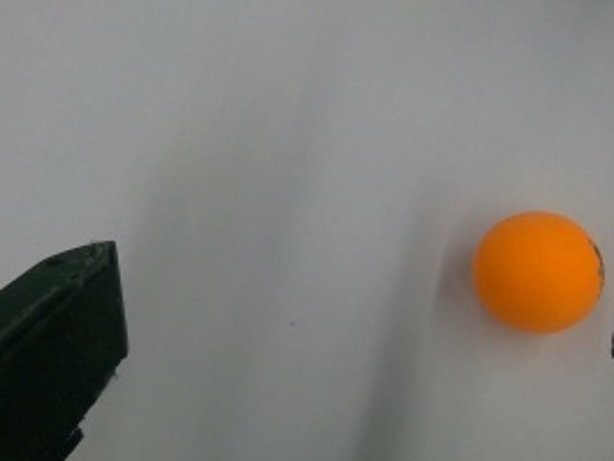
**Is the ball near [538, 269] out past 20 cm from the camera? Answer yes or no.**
No

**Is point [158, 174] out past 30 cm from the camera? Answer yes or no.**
No

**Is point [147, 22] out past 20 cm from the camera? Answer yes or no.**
Yes

